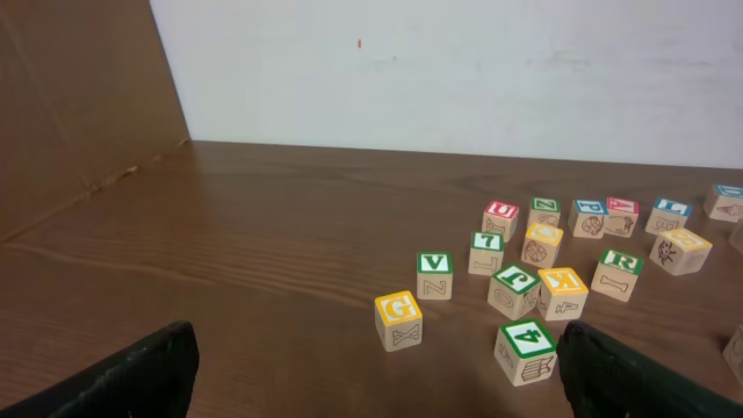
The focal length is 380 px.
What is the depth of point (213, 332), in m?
0.32
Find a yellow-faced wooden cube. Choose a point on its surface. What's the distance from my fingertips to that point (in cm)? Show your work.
Where the fingertips would meet: pixel (370, 342), depth: about 9.5 cm
Yellow-faced wooden cube: pixel (679, 251), depth: about 33.9 cm
Ahead = object depth - fingertip depth = 33.9 - 9.5 = 24.4 cm
Right of the fingertips: about 27.9 cm
Down from the fingertips: about 0.4 cm
Distance = sqrt(ahead^2 + right^2 + down^2) = sqrt(24.4^2 + 27.9^2 + 0.4^2) = 37.1 cm
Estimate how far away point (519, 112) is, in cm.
55.9
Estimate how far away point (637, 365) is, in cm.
7.0
